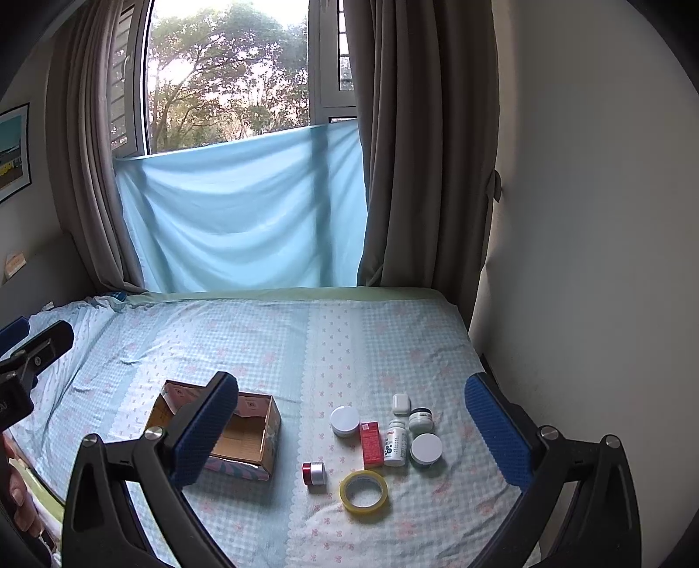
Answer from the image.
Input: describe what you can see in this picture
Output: a gripper's open jaws reach over a bed with a pale checked cover, where an open cardboard box sits beside a roll of tape and some small bottles, jars and boxes, with a curtained window behind.
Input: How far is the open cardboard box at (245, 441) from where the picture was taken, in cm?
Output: 53.4 centimetres
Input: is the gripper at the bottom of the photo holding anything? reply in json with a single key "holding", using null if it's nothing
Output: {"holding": null}
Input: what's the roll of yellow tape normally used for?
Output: sticking or sealing things
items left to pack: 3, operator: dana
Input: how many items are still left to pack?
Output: there are 3 items left to pack.
